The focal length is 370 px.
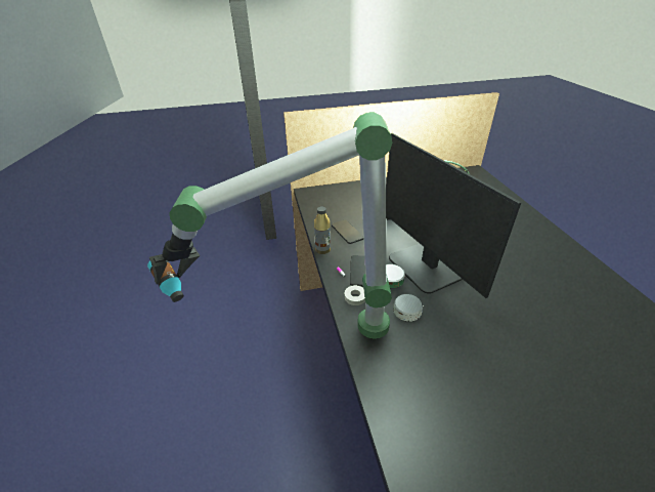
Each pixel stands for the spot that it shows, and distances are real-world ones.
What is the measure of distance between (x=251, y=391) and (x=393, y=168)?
1.145 metres

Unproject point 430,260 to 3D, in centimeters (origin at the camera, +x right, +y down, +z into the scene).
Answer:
(34.7, 5.0, 123.8)

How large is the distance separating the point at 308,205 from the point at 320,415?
2.937 ft

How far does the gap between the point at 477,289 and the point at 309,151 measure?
25.91 inches

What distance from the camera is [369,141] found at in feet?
2.254

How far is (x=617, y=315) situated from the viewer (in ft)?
3.556

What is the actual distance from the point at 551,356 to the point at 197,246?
2141mm

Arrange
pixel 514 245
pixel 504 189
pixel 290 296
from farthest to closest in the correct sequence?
pixel 290 296 > pixel 504 189 > pixel 514 245

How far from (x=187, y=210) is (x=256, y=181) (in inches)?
6.02

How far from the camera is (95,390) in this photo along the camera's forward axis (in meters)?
1.666

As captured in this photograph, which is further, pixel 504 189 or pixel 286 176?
pixel 504 189

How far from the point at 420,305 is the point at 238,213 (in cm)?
201.9

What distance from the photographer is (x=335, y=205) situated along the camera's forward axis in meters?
1.601

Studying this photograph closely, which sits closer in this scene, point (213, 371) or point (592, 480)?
point (592, 480)

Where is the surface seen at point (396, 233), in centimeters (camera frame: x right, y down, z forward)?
(26.9, -5.0, 143.0)

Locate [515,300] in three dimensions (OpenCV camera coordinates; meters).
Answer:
(0.581, 0.170, 1.137)

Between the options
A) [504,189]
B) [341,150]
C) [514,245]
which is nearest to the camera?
[341,150]

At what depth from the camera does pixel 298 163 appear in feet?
2.357

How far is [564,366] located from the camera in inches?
37.51

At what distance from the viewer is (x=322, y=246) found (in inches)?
51.77

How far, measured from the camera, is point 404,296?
3.650 ft

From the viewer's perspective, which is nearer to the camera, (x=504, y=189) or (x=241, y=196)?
(x=241, y=196)

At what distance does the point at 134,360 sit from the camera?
1787 mm
